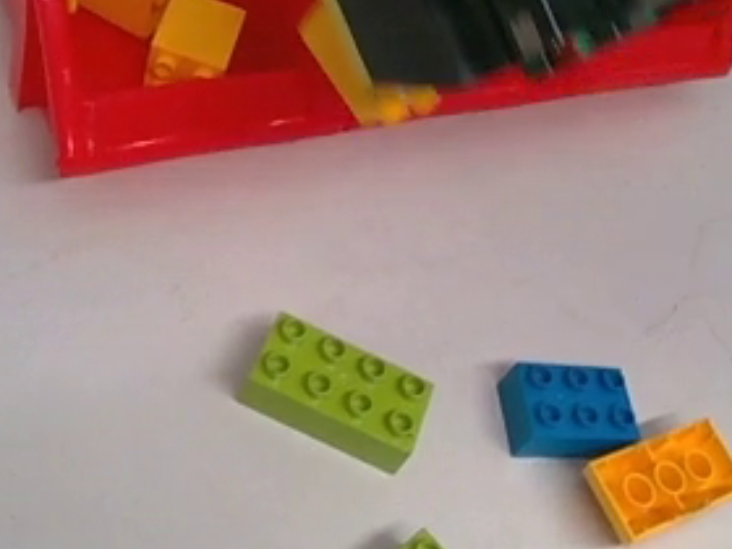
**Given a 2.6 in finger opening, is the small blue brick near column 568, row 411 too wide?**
no

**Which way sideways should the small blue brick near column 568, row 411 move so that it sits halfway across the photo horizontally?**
left

